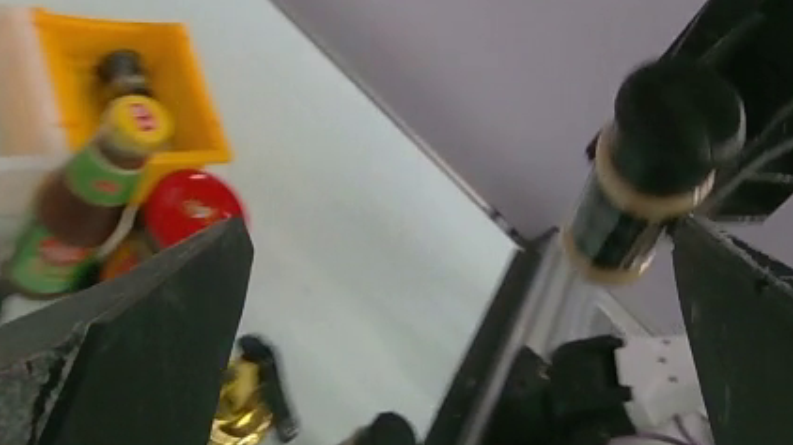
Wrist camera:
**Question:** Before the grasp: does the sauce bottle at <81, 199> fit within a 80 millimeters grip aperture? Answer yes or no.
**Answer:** yes

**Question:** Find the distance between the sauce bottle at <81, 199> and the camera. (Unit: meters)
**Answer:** approximately 0.436 meters

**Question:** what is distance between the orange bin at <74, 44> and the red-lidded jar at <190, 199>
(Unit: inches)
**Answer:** approximately 9.6 inches

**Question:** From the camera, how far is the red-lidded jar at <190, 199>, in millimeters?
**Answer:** approximately 463 millimeters

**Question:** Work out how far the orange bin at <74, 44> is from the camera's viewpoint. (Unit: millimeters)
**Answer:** approximately 611 millimeters

